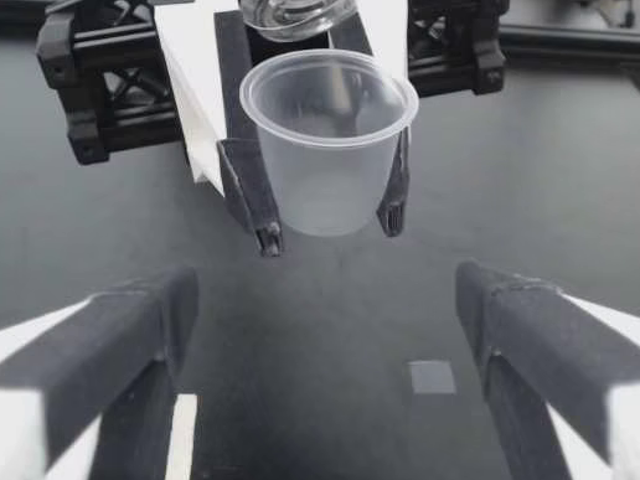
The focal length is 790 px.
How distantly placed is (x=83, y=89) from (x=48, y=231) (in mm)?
163

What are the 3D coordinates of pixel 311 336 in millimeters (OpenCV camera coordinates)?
(-4, 43, 355)

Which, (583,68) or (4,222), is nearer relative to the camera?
(4,222)

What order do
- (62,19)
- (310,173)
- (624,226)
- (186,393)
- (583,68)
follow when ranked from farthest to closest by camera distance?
(583,68), (624,226), (186,393), (62,19), (310,173)

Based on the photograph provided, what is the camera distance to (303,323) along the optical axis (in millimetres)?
360

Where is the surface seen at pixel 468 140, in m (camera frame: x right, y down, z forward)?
(0.091, -0.061, 0.485)

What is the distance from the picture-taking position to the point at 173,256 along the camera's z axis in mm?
386

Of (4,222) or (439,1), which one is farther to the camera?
(4,222)

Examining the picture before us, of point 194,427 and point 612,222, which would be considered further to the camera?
point 612,222

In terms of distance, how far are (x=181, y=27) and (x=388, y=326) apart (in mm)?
178

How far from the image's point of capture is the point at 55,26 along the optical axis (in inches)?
9.83

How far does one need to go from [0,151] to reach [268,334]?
0.20 m

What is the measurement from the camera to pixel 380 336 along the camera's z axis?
0.36 m

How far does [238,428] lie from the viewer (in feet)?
1.03

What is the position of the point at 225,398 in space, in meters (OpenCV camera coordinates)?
(-0.039, 0.065, 0.326)

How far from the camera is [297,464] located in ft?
1.00

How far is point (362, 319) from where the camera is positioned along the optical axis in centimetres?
36.4

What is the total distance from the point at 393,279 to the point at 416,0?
16.4cm

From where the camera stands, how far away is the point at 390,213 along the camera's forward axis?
227 mm

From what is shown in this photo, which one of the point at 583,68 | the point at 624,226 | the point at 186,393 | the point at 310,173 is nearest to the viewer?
the point at 310,173

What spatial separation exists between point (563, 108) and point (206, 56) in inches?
13.94

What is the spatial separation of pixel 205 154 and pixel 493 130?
0.30 m

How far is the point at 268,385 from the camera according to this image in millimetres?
332
